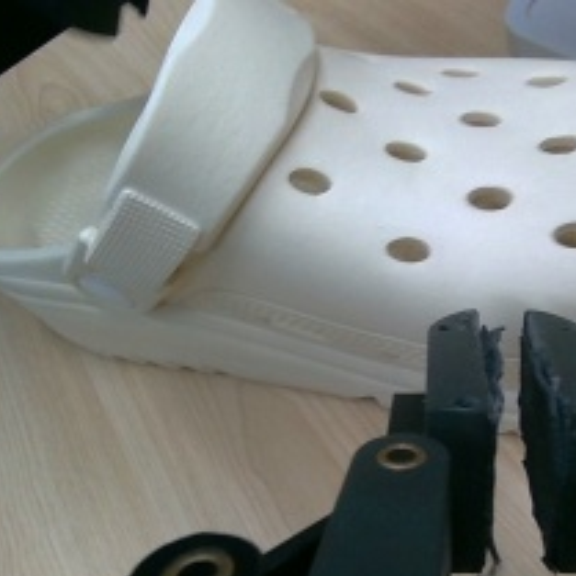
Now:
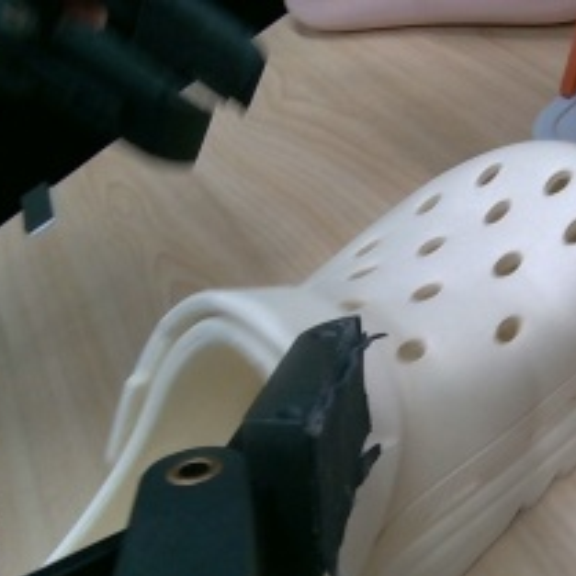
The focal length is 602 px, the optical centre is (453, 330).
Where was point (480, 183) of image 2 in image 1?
moved
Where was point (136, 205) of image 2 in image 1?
[72, 106]
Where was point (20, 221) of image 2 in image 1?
out of view
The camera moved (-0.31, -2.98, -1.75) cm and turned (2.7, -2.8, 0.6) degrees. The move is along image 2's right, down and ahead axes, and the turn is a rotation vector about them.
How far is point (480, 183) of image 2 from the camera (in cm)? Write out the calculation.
In image 1: it moved, so can't triangulate
Estimated depth ~ 19.1 cm
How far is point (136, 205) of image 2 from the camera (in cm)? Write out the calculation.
In image 1: (72, 106)
Lens distortion: small
With the camera's turn undone = (72, 106) rotated by (-2.7, 2.8, -0.6) degrees = (115, 147)
Parallax in y = 147 - 205 = -58 px
Pixels from centre = 147 - 330 = -183 px
Depth = (focal length * move down - pixels from centre * move ahead) / parallax = (602 * (-2.98) - (-183) * (-1.75)) / (-58) = (-1793.96 - 320.25) / (-58) = -2114.21 / (-58) = 36.5 cm
